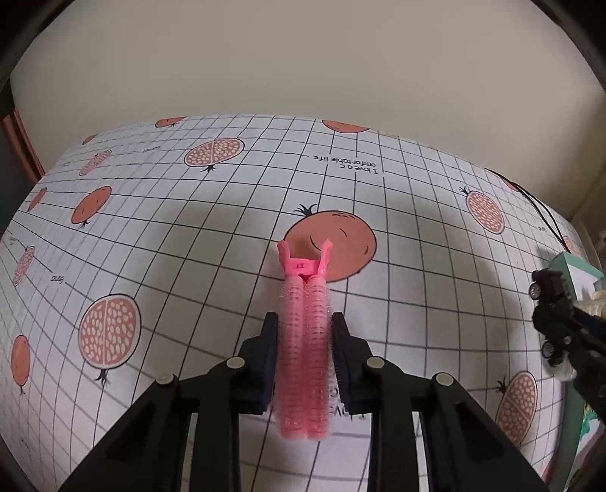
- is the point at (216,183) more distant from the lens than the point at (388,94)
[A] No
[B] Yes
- [A] No
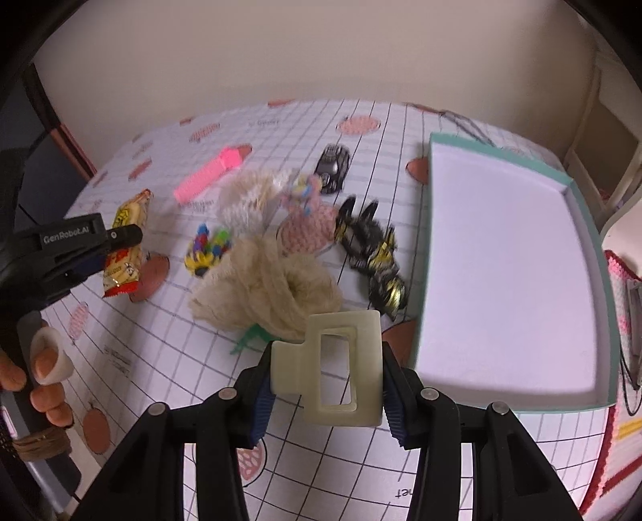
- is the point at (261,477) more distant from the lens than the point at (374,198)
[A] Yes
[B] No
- [B] No
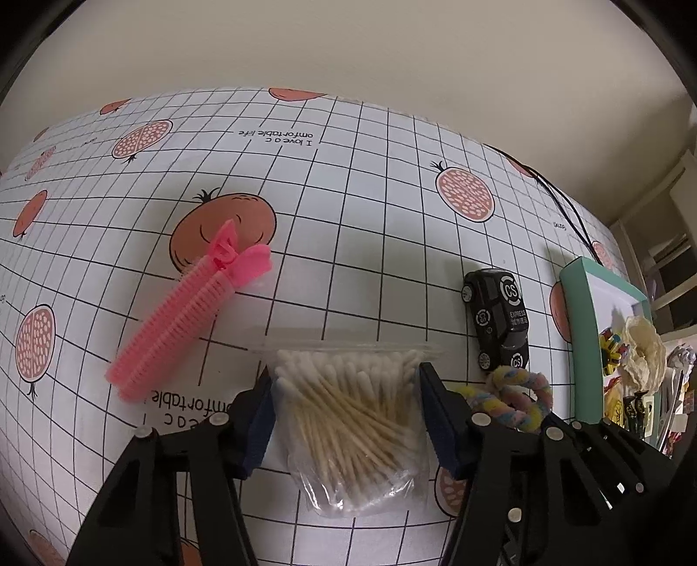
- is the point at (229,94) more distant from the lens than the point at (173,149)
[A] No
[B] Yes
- [B] Yes
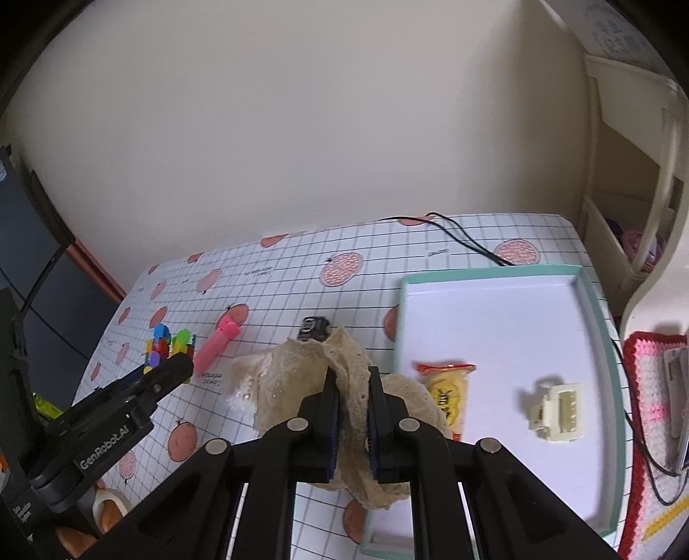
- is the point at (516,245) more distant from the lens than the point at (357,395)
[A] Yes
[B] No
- [A] Yes
